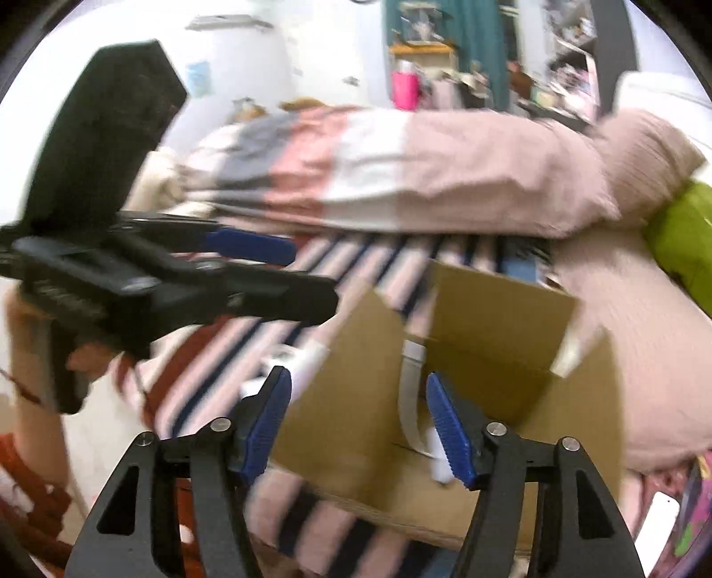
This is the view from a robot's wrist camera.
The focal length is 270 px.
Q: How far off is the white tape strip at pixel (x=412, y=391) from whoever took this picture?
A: 10.1 inches.
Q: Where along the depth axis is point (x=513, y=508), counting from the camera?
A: 1.6 inches.
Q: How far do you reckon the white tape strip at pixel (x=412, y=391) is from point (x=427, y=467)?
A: 3.3 inches.
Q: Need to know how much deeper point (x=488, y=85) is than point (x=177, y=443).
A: 62.5 inches.
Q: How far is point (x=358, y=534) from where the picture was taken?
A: 7.9 inches.
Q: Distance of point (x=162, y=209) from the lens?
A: 26.3 inches.
